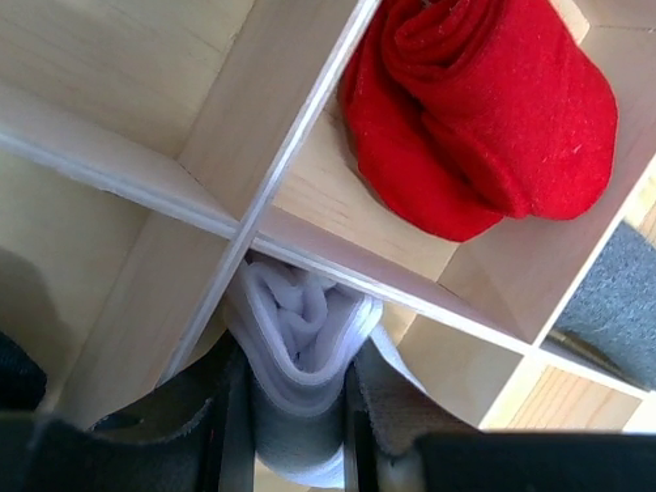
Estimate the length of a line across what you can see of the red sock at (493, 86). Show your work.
Physical size: about 6.0 cm
Opposite edges: (367, 178), (568, 33)
Size in the image = sqrt((568 - 367)^2 + (178 - 33)^2) = 248 px
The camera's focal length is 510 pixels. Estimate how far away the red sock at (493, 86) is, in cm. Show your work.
Depth = focal length * physical size / size in the image = 510 * 6.0 / 248 = 12.3 cm
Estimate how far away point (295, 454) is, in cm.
11.5
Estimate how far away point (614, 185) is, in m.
0.15
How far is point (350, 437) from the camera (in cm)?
8.7
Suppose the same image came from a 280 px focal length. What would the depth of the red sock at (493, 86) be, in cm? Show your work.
Depth = focal length * physical size / size in the image = 280 * 6.0 / 248 = 6.8 cm
